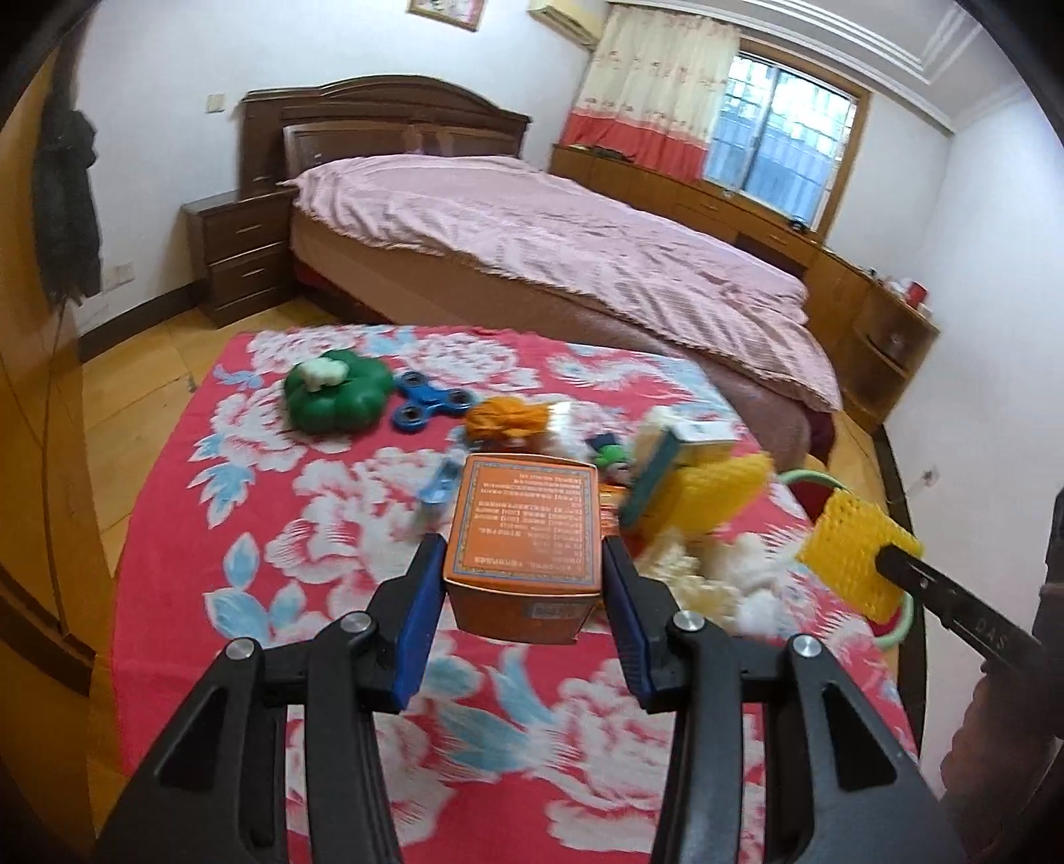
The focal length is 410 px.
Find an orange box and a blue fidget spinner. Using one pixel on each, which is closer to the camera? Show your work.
Orange box: at (523, 565), depth ≈ 10.7 cm
Blue fidget spinner: at (426, 400), depth ≈ 32.3 cm
Depths: 10.7 < 32.3
Closer: orange box
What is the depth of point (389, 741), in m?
0.15
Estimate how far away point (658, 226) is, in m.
1.73
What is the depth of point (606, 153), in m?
2.68
